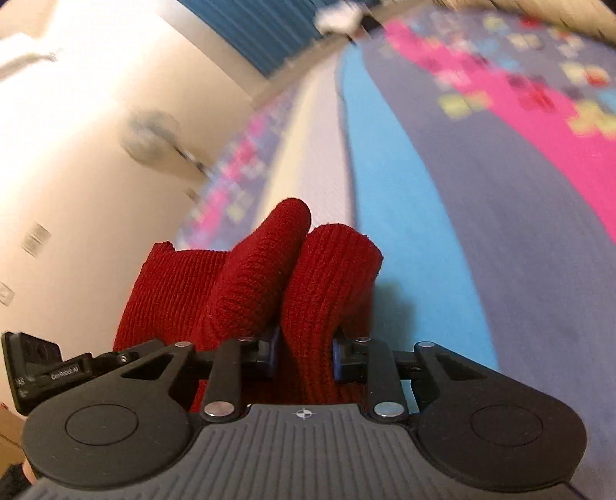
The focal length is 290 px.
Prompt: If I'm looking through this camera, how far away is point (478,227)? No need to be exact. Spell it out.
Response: eight inches

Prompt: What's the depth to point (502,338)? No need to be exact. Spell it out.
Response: six inches

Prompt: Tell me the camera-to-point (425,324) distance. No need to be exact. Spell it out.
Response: eight inches

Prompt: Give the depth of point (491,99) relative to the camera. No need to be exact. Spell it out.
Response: eleven inches

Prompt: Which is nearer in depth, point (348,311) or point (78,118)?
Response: point (348,311)

